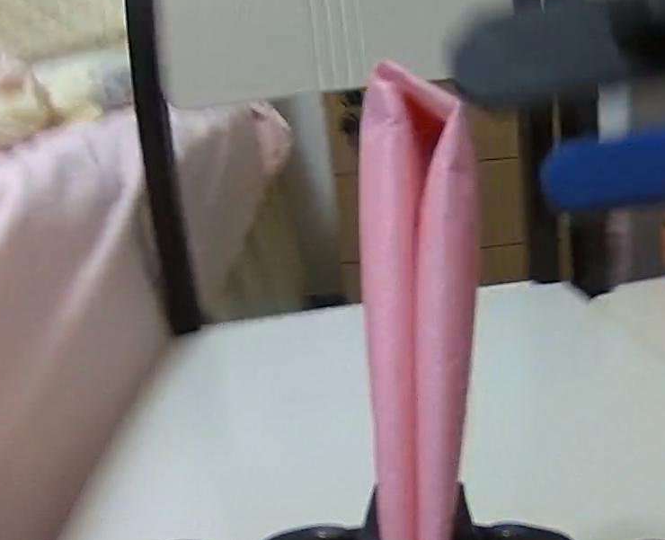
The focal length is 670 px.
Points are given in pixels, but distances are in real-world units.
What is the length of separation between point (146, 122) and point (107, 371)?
0.685ft

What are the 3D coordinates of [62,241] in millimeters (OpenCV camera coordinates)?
(-182, -23, 420)

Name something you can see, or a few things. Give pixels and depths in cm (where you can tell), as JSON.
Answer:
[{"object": "pink shopping bag", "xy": [419, 305]}, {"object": "white table", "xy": [252, 395], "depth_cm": 42.1}]

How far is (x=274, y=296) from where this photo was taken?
101.9cm

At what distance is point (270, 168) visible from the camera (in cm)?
115.0

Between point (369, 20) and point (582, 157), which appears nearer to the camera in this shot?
point (582, 157)

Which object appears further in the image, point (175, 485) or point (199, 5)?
point (199, 5)

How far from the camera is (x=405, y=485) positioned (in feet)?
0.311

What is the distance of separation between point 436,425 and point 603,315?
1.349 ft

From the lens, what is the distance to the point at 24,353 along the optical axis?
337 mm

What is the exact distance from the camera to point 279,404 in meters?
0.403

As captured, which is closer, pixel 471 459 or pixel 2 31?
pixel 471 459

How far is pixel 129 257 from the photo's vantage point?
51.1cm

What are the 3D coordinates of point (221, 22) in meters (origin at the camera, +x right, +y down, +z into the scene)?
(-0.094, -0.200, 0.507)

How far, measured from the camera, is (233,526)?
292 mm

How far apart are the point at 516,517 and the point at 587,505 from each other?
0.107 ft

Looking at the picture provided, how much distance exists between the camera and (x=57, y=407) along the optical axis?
13.77 inches

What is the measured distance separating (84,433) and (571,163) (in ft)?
1.071
